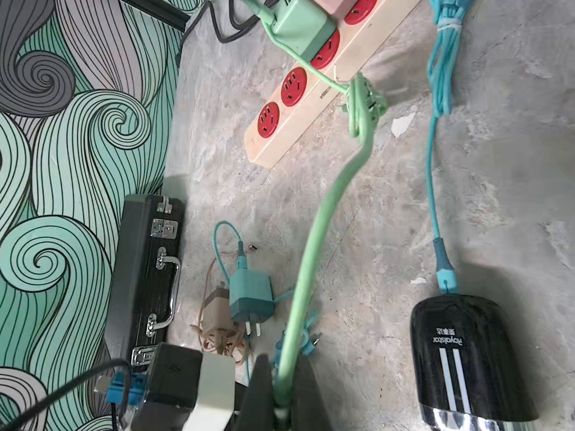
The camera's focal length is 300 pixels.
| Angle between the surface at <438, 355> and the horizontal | 4 deg |
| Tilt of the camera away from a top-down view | 48 deg |
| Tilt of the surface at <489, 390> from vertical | 68 deg |
